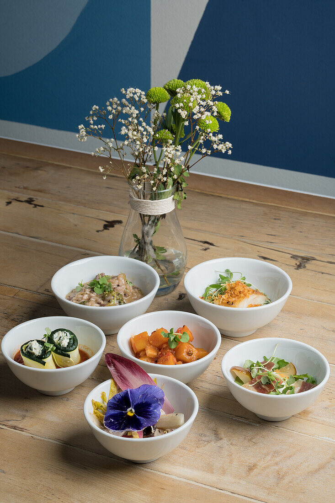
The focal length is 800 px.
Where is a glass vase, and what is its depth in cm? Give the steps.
Location: (156, 235)
Edges: (146, 184), (170, 291)
Size in pixels = sqrt((170 - 146)^2 + (291 - 184)^2) = 110 px
Actual size ≈ 14.1 cm
Depth = focal length * actual size / size in pixels = 800 * 14.1 / 110 = 102.5 cm
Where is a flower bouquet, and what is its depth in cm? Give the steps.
Location: (158, 161)
Edges: (158, 292), (166, 83)
Size in pixels = sqrt((166 - 158)^2 + (292 - 83)^2) = 209 px
Actual size ≈ 25.7 cm
Depth = focal length * actual size / size in pixels = 800 * 25.7 / 209 = 98.4 cm
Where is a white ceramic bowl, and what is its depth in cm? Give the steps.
Location: (154, 443)
Edges: (95, 437), (198, 408)
Size in pixels = sqrt((198 - 95)^2 + (437 - 408)^2) = 107 px
Actual size ≈ 10.2 cm
Depth = focal length * actual size / size in pixels = 800 * 10.2 / 107 = 76.3 cm
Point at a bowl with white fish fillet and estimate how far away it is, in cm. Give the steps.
Location: (238, 293)
Edges: (185, 289), (288, 296)
Size in pixels = sqrt((288 - 185)^2 + (296 - 289)^2) = 103 px
Actual size ≈ 12.5 cm
Depth = focal length * actual size / size in pixels = 800 * 12.5 / 103 = 97.1 cm
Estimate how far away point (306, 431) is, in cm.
83.0
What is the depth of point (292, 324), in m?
0.986
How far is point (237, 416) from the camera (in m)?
0.848
